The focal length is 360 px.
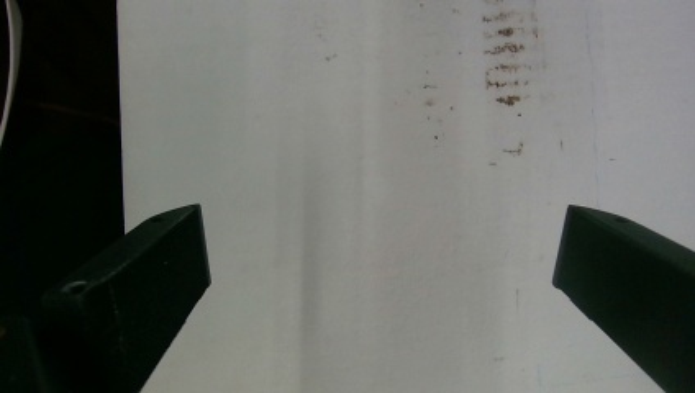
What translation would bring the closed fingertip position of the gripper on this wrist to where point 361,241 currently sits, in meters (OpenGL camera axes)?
(0.000, -0.019, -0.106)

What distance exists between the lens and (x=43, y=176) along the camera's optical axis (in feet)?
0.874

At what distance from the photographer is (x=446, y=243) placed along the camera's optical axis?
225 mm

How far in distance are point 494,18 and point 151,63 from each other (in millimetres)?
214

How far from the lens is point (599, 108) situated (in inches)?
9.43

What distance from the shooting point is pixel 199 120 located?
20.7 cm

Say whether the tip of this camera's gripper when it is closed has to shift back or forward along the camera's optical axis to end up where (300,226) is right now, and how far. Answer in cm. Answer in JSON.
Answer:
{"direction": "forward", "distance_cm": 10.2}

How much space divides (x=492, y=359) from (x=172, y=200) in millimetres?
222

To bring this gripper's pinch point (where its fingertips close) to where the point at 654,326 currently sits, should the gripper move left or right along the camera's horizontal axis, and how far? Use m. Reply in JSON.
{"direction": "right", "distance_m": 0.052}

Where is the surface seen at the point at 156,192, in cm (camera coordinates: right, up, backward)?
(-10.9, 0.3, -20.4)

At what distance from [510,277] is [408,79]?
144 millimetres

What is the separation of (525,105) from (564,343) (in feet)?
0.525

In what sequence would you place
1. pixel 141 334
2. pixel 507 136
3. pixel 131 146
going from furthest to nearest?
1. pixel 507 136
2. pixel 131 146
3. pixel 141 334

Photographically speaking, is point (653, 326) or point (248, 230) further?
point (248, 230)

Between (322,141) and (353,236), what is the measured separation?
0.061 meters

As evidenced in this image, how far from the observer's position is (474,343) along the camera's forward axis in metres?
0.227

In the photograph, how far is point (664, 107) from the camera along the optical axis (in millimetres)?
246

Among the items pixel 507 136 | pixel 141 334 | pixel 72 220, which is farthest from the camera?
pixel 72 220

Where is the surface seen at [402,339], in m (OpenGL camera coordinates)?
(0.035, -0.089, -0.221)

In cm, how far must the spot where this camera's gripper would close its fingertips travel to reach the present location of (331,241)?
10.7

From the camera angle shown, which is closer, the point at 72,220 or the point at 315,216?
the point at 315,216

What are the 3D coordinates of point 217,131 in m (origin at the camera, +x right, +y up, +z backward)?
(-0.076, 0.039, -0.209)

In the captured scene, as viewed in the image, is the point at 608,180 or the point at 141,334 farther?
the point at 608,180

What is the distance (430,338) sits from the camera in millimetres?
223

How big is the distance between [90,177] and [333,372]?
0.235 m

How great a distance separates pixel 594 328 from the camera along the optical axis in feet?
0.778

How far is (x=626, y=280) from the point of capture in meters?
0.075
